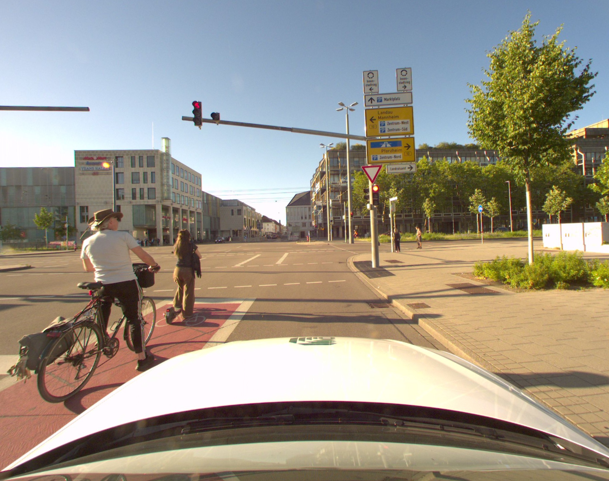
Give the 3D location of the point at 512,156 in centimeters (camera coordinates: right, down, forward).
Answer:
(571, -227, 754)

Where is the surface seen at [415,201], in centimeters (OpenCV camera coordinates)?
(2658, -915, 6667)

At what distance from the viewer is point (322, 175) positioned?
71.7 m

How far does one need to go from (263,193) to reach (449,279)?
1232 inches

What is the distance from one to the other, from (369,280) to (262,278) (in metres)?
3.46

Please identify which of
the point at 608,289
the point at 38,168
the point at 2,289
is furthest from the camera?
the point at 38,168

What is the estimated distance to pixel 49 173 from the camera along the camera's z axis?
60387 millimetres

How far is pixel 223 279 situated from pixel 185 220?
7248cm

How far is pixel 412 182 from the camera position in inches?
2609

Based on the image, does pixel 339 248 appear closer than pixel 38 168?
Yes

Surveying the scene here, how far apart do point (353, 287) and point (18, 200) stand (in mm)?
81713

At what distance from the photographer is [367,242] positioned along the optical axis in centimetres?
2975

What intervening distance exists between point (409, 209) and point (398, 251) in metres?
44.4

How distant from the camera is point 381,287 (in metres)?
7.42

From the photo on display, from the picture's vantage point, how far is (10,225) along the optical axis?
56.8m

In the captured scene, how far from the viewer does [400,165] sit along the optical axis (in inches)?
430

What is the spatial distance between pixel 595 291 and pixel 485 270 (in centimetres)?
214

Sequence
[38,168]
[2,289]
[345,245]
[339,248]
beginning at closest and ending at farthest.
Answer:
[2,289] → [339,248] → [345,245] → [38,168]

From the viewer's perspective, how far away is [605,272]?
19.1 feet

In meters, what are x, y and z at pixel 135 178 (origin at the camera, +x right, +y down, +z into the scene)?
(-37.01, -13.56, 61.71)

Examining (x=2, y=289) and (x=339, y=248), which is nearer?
(x=2, y=289)

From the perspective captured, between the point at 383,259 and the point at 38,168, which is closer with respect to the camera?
the point at 383,259

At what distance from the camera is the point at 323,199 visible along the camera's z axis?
236 feet
